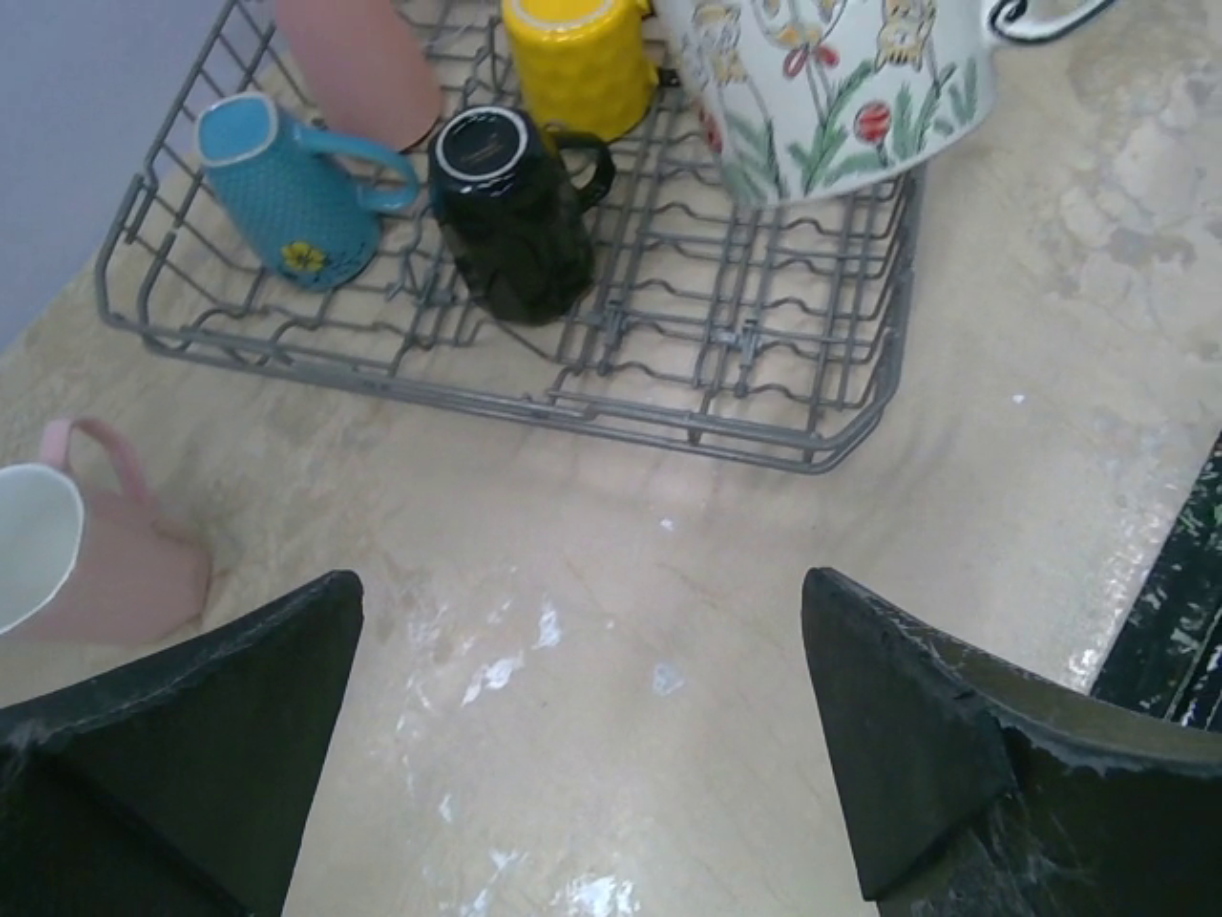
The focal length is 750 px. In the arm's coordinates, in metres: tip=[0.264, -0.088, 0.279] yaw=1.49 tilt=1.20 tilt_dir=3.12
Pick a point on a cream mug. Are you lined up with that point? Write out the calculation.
Cream mug: pixel (825, 96)
Going straight down, the gripper lands at: (683, 689)
Offset right in the image ≈ 0.069 m
Offset up in the image ≈ 0.165 m
Image right, in the arm's axes = (cos(yaw), sin(yaw)) = (cos(1.49), sin(1.49)) = (0.081, 0.997)
Image up, in the arm's axes = (-sin(yaw), cos(yaw)) = (-0.997, 0.081)
Move = offset right × image right + offset up × image up = 0.069 × (0.081, 0.997) + 0.165 × (-0.997, 0.081) = (-0.159, 0.082) m
Goal = tip + move = (0.264, -0.088) + (-0.159, 0.082) = (0.105, -0.006) m
Length of the move = √((-0.159)² + 0.082²) = 0.179 m
Lined up (within 0.02 m)? 0.179 ≥ 0.02, so no
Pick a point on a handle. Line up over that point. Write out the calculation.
Handle: pixel (319, 142)
Going straight down, the gripper lands at: (683, 689)
Offset right in the image ≈ -0.193 m
Offset up in the image ≈ 0.299 m
Image right, in the arm's axes = (cos(yaw), sin(yaw)) = (cos(1.49), sin(1.49)) = (0.081, 0.997)
Image up, in the arm's axes = (-sin(yaw), cos(yaw)) = (-0.997, 0.081)
Move = offset right × image right + offset up × image up = -0.193 × (0.081, 0.997) + 0.299 × (-0.997, 0.081) = (-0.314, -0.168) m
Goal = tip + move = (0.264, -0.088) + (-0.314, -0.168) = (-0.050, -0.256) m
Length of the move = √((-0.314)² + (-0.168)²) = 0.356 m
Lined up already (within 0.02 m)? 0.356 ≥ 0.02, so no
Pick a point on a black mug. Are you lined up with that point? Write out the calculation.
Black mug: pixel (506, 201)
Going straight down, the gripper lands at: (683, 689)
Offset right in the image ≈ -0.073 m
Offset up in the image ≈ 0.229 m
Image right, in the arm's axes = (cos(yaw), sin(yaw)) = (cos(1.49), sin(1.49)) = (0.081, 0.997)
Image up, in the arm's axes = (-sin(yaw), cos(yaw)) = (-0.997, 0.081)
Move = offset right × image right + offset up × image up = -0.073 × (0.081, 0.997) + 0.229 × (-0.997, 0.081) = (-0.234, -0.054) m
Goal = tip + move = (0.264, -0.088) + (-0.234, -0.054) = (0.030, -0.142) m
Length of the move = √((-0.234)² + (-0.054)²) = 0.240 m
Lined up (within 0.02 m)? 0.240 ≥ 0.02, so no
